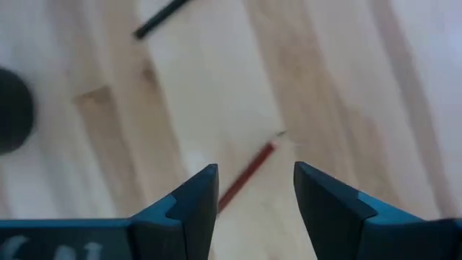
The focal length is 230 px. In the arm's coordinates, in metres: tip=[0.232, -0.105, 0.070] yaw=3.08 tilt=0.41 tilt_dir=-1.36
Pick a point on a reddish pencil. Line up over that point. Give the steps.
Reddish pencil: at (248, 173)
Where the gripper would land: (257, 159)
Offset right in the picture ≈ -0.007 m
Offset up in the picture ≈ -0.012 m
Picture right, in the arm's axes = (cos(yaw), sin(yaw)) = (cos(3.08), sin(3.08)) = (-0.998, 0.062)
Picture up, in the arm's axes = (-sin(yaw), cos(yaw)) = (-0.062, -0.998)
Move = offset right · picture right + offset up · picture up = -0.007 · (-0.998, 0.062) + (-0.012) · (-0.062, -0.998) = (0.008, 0.012) m
Target = tip + move = (0.232, -0.105) + (0.008, 0.012) = (0.240, -0.093) m
Length of the move = √(0.008² + 0.012²) = 0.014 m
Already lined up (within 0.02 m)? 0.014 < 0.02, so yes
